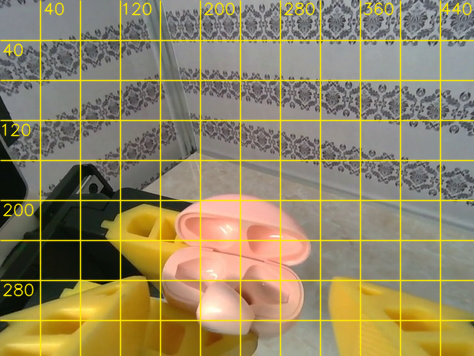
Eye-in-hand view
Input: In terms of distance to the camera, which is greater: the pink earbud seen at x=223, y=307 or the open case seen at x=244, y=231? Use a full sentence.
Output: From the camera's viewpoint, the farther of the pink earbud seen at x=223, y=307 and the open case seen at x=244, y=231 is the open case.
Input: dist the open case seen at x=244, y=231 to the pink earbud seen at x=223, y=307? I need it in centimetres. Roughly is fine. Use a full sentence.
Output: Going straight from the open case seen at x=244, y=231 to the pink earbud seen at x=223, y=307 covers 3 cm.
